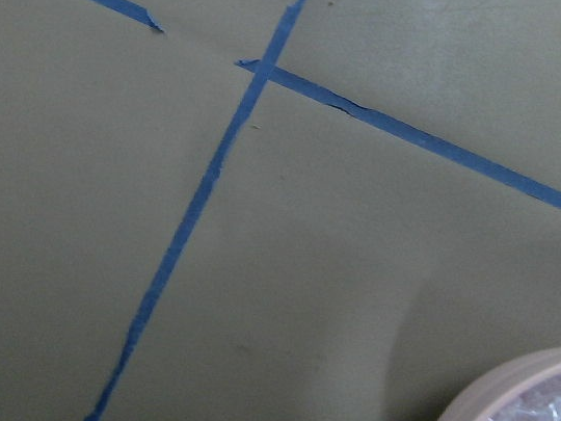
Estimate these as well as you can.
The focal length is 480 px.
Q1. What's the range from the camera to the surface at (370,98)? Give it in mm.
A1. 314 millimetres

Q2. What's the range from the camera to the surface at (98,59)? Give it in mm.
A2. 319 millimetres

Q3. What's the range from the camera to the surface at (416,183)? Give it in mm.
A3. 313 millimetres

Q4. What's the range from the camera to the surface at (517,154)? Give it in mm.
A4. 312 millimetres

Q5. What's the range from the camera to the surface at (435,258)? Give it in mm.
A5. 312 millimetres

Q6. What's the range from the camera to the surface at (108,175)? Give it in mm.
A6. 318 millimetres

